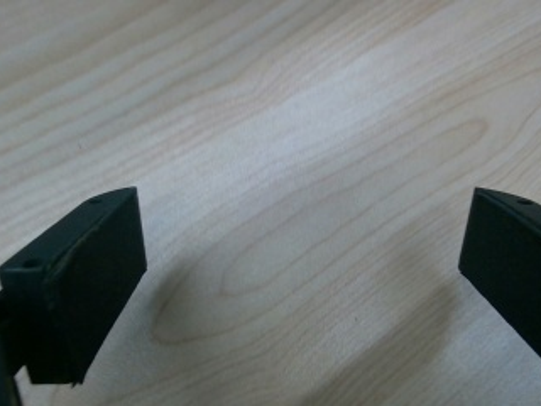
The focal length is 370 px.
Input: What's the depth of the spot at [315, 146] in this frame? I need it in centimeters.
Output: 13.6 cm
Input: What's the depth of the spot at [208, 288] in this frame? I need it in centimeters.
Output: 11.4 cm
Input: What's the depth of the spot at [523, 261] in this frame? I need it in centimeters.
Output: 7.7 cm
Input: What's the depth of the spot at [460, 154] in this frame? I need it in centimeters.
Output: 13.4 cm
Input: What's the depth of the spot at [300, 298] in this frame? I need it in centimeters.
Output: 11.2 cm
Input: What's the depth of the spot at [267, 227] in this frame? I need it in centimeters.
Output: 12.2 cm
